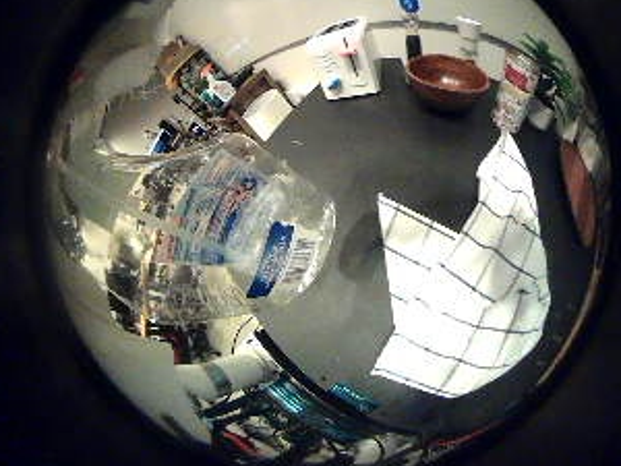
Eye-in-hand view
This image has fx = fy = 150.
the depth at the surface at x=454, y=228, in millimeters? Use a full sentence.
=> The distance between the lens and the surface at x=454, y=228 is 171 mm.
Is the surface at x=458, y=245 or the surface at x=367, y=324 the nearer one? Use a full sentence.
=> Checking the surface at x=458, y=245 against the surface at x=367, y=324, the one with less depth is the surface at x=458, y=245.
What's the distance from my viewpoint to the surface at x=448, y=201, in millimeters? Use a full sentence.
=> The surface at x=448, y=201 has a depth from the camera of 180 mm.
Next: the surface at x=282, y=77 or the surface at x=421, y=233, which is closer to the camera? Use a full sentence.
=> In the comparison between the surface at x=282, y=77 and the surface at x=421, y=233, the closer to the camera is the surface at x=421, y=233.
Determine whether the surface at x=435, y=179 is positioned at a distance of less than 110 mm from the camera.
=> No.
